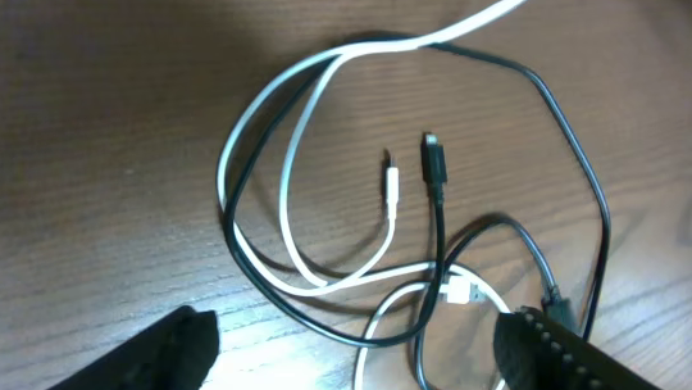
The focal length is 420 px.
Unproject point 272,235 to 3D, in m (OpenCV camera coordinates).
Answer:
(-0.034, 0.018, 0.193)

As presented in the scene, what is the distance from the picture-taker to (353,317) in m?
0.209

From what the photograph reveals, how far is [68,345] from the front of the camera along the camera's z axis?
0.161 metres

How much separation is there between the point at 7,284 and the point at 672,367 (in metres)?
0.424

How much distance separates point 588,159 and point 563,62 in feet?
0.227

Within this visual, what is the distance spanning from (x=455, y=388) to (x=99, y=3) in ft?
0.831

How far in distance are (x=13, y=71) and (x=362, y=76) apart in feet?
0.469

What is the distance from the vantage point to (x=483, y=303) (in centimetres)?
24.3

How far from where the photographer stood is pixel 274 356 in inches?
7.60

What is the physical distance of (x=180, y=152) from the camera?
0.580 ft

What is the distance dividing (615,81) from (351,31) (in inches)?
8.31

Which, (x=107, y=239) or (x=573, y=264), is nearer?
(x=107, y=239)

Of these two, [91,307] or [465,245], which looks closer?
[91,307]

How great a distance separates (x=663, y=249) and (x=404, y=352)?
239 millimetres

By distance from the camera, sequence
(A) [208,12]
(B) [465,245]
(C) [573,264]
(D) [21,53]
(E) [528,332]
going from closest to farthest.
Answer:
(E) [528,332], (D) [21,53], (A) [208,12], (B) [465,245], (C) [573,264]

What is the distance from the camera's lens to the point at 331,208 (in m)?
0.204

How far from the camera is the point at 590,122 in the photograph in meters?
0.281

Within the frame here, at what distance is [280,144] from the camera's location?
0.194 metres

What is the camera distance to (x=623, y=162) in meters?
0.295

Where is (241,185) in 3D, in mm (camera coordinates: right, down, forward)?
(-45, -4, 181)

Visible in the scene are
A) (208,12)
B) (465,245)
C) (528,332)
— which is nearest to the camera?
(528,332)

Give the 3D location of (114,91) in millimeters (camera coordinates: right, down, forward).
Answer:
(-92, -41, 167)
